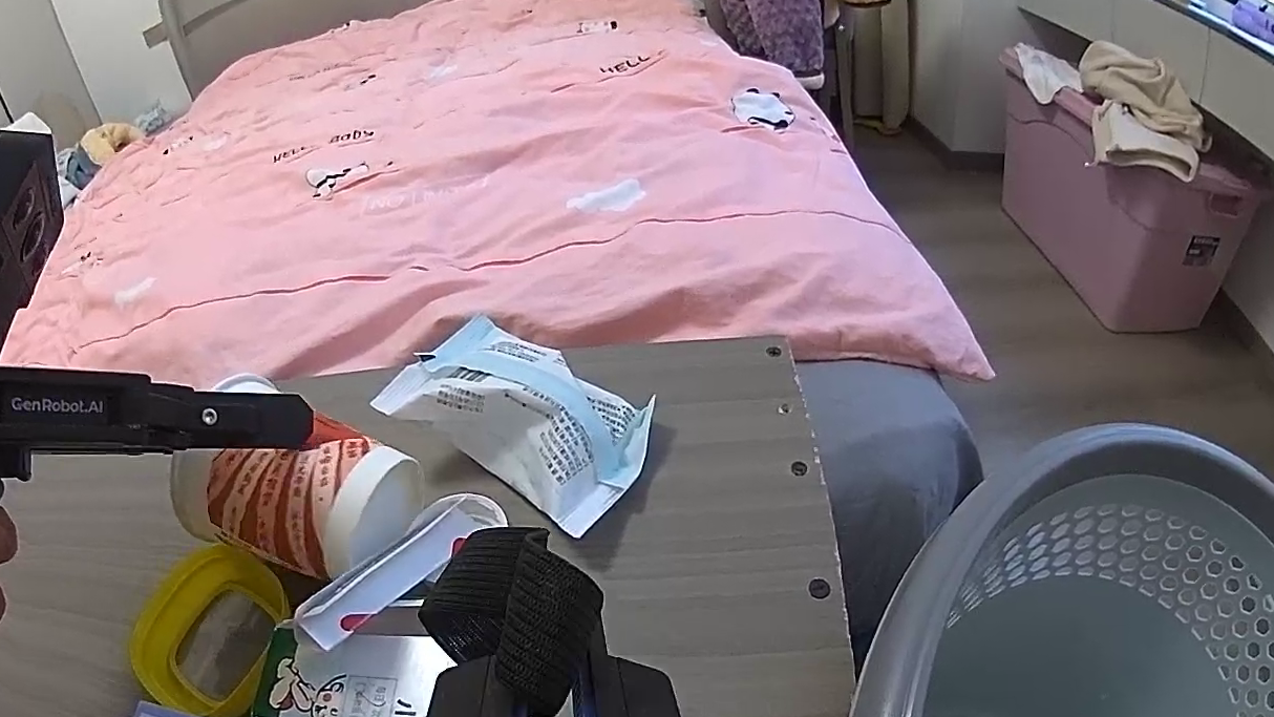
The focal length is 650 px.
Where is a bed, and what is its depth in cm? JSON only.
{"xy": [510, 169], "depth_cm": 69.1}
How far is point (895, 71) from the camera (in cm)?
161.2
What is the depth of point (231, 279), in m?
0.626
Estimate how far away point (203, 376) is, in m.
0.538
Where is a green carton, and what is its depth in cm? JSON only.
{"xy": [300, 683], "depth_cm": 18.8}
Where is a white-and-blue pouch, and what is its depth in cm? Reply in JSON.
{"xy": [542, 421], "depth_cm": 24.3}
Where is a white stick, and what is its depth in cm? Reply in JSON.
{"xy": [395, 568], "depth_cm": 20.8}
